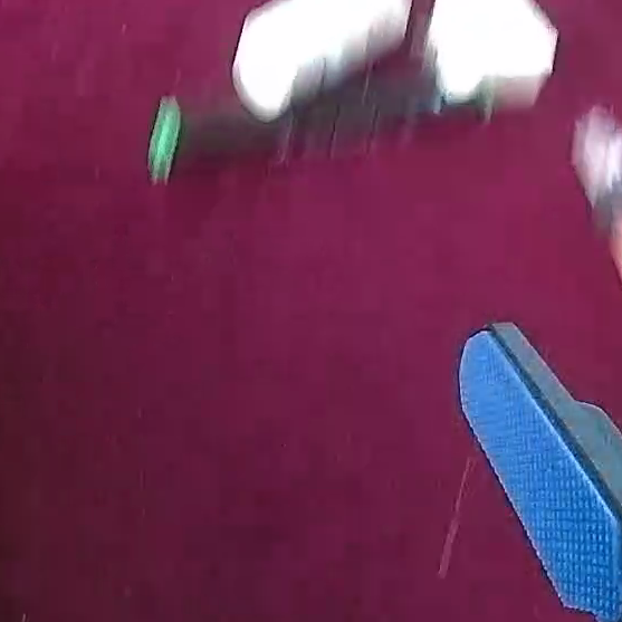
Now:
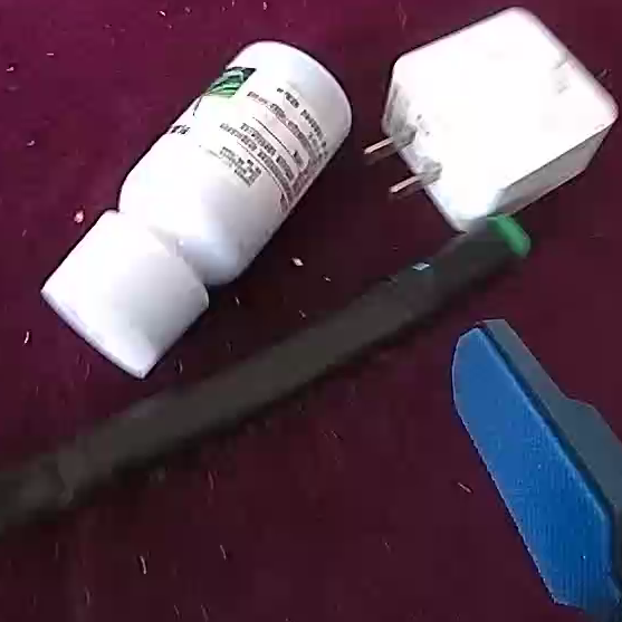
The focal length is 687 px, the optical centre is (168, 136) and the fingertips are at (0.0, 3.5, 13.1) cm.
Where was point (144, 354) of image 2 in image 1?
[286, 97]
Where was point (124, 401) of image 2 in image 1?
[269, 122]
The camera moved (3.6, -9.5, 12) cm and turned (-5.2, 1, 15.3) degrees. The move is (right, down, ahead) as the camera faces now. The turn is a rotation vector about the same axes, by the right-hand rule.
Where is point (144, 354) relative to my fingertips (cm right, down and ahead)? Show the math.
Same point in image 1: (286, 97)
Lens distortion: small
Corrected for the turn = (286, 97) rotated by (5.2, -1, -15.3) degrees = (252, 6)
Disparity in y = 6 − 354 = -348 px
Pixels from centre = 6 − 136 = -130 px
Depth = (focal length × move down − pixels from centre × move ahead) ÷ disparity = (687 × (-9.5) − (-130) × 12) ÷ (-348) = (-6526.5 − (-1560)) ÷ (-348) = -4966.5 ÷ (-348) = 14.3 cm
Right of the camera ≈ -0.5 cm
Down from the camera ≈ 4.7 cm
From the fingertips = (right, down, depth) − fingertips = (-0.5, 4.7, 14.3) − (0.0, 3.5, 13.1) = (-0.5, 1.2, 1.2) cm
Is that point where the fingertips would close? maybe
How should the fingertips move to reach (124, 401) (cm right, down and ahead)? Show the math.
Same point in image 1: (269, 122)
Lens distortion: large, but it has little effect on this depth
Corrected for the turn = (269, 122) rotated by (5.2, -1, -15.3) degrees = (242, 35)
Disparity in y = 35 − 401 = -366 px
Pixels from centre = 35 − 136 = -101 px
Depth = (focal length × move down − pixels from centre × move ahead) ÷ disparity = (687 × (-9.5) − (-101) × 12) ÷ (-366) = (-6526.5 − (-1212)) ÷ (-366) = -5314.5 ÷ (-366) = 14.5 cm
Right of the camera ≈ -1.0 cm
Down from the camera ≈ 5.9 cm
From the fingertips = (right, down, depth) − fingertips = (-1.0, 5.9, 14.5) − (0.0, 3.5, 13.1) = (-1.0, 2.4, 1.4) cm
Is that point where the fingertips would close? no
